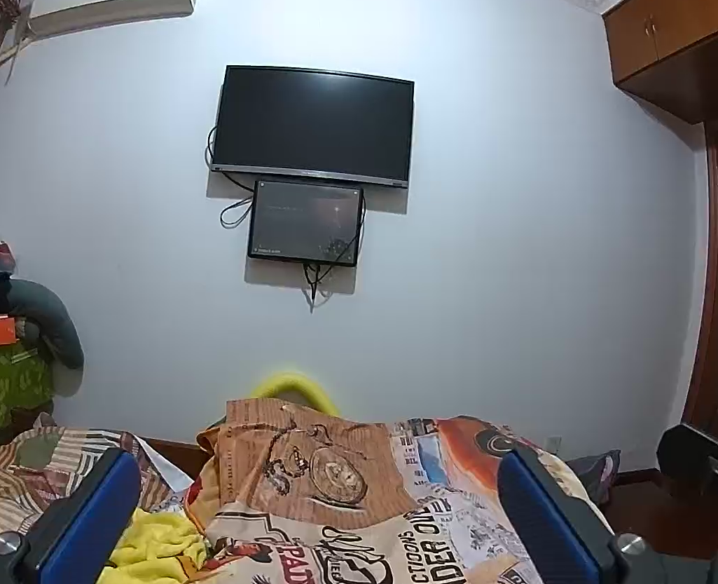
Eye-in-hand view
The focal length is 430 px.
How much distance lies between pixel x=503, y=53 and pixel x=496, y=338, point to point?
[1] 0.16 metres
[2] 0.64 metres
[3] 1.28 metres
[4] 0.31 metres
[3]
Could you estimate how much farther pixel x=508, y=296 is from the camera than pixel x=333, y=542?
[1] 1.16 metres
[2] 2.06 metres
[1]
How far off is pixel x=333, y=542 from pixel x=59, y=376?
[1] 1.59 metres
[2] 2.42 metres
[1]
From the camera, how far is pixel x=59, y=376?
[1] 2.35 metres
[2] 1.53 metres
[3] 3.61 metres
[2]
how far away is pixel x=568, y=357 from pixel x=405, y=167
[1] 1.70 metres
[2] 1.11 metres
[2]
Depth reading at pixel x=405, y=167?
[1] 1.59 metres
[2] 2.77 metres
[1]
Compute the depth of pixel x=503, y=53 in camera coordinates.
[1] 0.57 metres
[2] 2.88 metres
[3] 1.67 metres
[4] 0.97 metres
[3]
